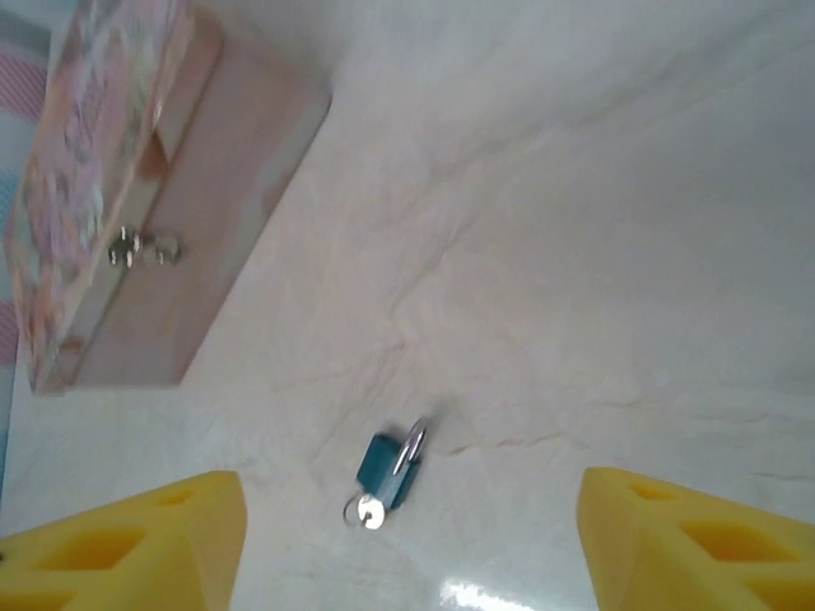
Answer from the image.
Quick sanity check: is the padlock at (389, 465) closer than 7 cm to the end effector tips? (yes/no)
no
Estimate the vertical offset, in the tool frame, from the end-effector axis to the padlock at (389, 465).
down by 8.6 cm
